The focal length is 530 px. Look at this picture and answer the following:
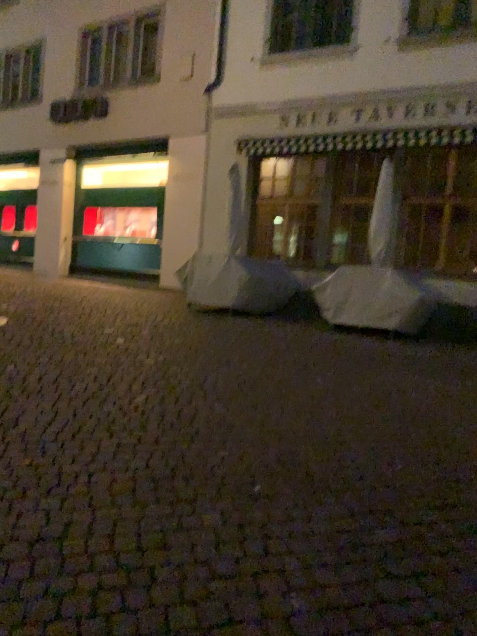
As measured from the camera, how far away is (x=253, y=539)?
226 cm

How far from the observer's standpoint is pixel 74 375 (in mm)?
4289

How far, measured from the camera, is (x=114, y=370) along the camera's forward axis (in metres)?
4.41

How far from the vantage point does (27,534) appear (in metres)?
2.14

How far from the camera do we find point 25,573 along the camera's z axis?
1899 mm

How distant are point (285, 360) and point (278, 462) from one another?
1668 millimetres

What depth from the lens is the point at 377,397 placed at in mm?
4016

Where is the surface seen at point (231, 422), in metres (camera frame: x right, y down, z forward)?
(-0.04, 0.73, 3.45)

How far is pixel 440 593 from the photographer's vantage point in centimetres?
192

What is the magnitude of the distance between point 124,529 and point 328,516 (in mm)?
938

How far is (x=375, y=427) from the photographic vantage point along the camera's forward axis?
356cm

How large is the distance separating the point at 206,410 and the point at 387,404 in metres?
1.36

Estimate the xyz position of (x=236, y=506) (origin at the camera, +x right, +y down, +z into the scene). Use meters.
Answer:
(-0.01, 0.93, 2.52)

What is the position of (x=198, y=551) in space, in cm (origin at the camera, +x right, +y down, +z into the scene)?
(-16, 98, 215)

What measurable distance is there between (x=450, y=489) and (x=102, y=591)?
6.03 ft

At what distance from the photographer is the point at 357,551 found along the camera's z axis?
2.21 meters

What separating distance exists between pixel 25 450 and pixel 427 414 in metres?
2.69
